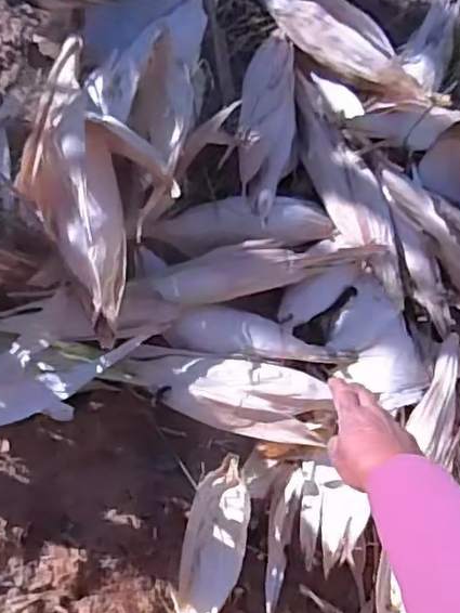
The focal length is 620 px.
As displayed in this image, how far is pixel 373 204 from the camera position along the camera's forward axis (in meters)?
0.69

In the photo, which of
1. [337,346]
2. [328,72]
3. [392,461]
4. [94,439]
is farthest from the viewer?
[328,72]

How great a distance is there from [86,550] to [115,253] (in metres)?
0.29

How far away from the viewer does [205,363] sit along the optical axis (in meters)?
0.64

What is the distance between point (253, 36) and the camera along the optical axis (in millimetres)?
781

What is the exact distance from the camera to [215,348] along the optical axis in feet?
2.17

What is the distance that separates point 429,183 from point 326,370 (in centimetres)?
25.1

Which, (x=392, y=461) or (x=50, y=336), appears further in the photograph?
(x=50, y=336)

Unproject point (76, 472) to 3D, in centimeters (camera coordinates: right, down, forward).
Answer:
(-16.0, 17.3, 62.1)

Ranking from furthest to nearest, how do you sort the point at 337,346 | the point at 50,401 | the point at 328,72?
the point at 328,72, the point at 337,346, the point at 50,401

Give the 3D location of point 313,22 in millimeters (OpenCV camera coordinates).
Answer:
(95, -320, 759)

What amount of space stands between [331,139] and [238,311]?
225 millimetres

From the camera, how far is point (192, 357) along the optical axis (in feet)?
2.15

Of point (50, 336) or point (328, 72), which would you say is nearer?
point (50, 336)

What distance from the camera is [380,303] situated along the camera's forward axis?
0.69 metres

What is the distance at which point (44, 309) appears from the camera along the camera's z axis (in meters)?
0.58

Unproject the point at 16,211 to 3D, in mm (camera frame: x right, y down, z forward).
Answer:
(-220, -95, 649)

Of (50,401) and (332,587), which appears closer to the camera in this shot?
(50,401)

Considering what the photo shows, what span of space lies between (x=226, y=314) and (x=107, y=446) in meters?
0.19

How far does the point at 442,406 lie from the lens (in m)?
0.66

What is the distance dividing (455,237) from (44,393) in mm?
463

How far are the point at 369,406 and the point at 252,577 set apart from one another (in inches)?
9.39

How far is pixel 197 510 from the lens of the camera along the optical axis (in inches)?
25.35
